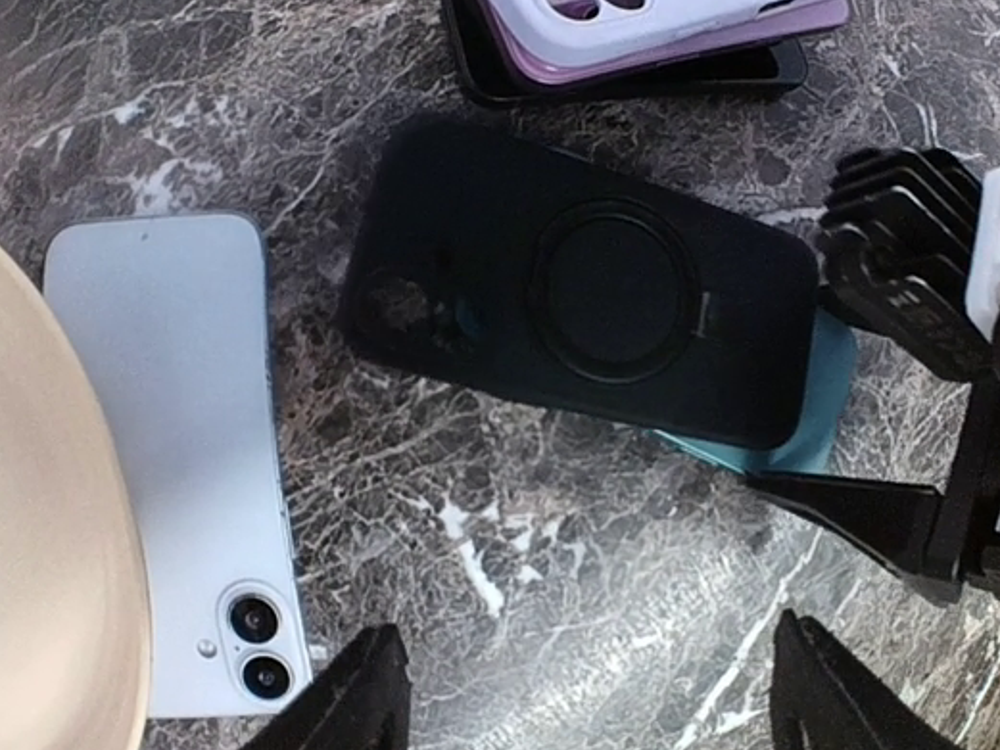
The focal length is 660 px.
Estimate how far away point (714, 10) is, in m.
0.187
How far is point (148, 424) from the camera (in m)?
0.154
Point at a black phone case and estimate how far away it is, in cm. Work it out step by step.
Location: (524, 273)
Edges: (556, 404), (621, 176)
Span in the image = sqrt((621 - 556)^2 + (404 - 176)^2) = 237 px
True span: about 7.2 cm
Depth = focal length * true span / span in the image = 660 * 7.2 / 237 = 20.1 cm
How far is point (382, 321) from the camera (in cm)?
16.9
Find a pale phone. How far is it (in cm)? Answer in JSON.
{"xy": [158, 298], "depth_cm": 16.0}
